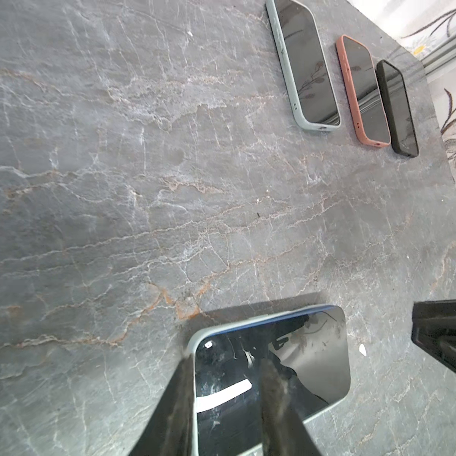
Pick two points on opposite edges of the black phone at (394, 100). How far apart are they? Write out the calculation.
True size ≈ 15.4 cm
Edge pixels: (387, 61), (406, 155)
Size in pixels = √((406 − 387)² + (155 − 61)²) = 96 px
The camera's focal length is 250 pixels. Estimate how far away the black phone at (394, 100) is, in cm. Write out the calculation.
Depth = focal length × true size / size in pixels = 250 × 15.4 / 96 = 40.1 cm
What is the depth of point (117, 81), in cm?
17.5
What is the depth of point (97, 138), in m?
0.16
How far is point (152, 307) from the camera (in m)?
0.16
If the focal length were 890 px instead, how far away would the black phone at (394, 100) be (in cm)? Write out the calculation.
Depth = focal length × true size / size in pixels = 890 × 15.4 / 96 = 142.8 cm
